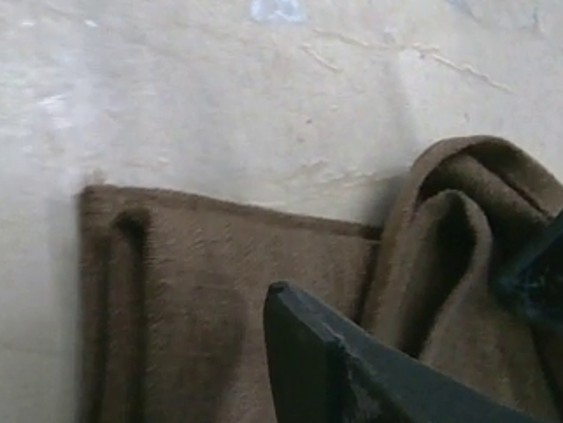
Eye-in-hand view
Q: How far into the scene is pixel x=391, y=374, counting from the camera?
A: 10.0 centimeters.
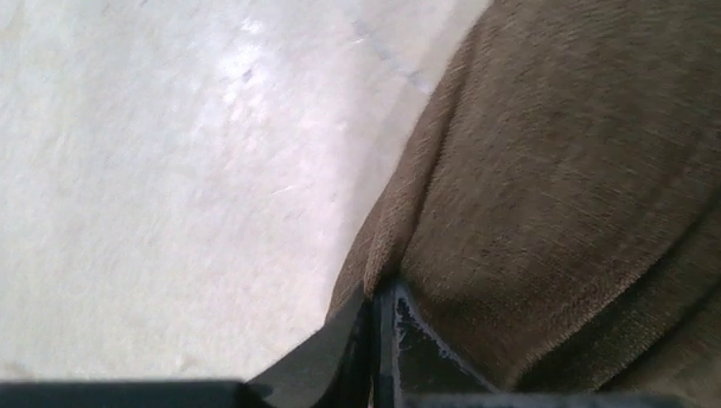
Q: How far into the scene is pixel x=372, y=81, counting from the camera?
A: 13.4 centimeters.
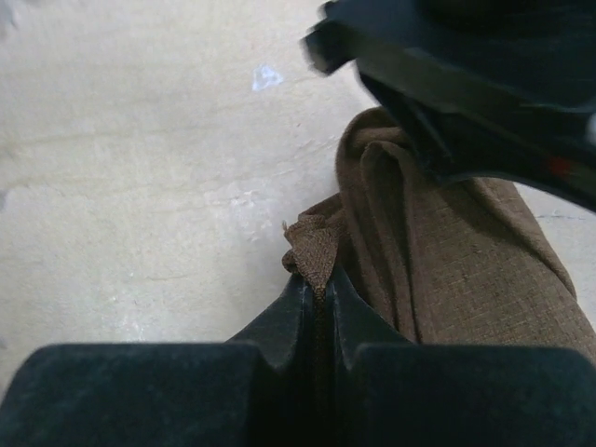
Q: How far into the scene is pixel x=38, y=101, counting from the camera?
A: 21.8 centimeters.
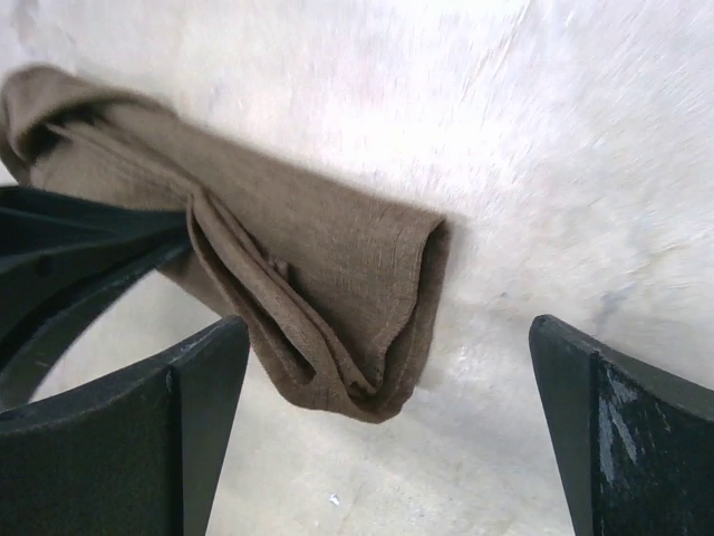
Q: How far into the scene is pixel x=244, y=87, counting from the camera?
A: 23.2 centimeters.
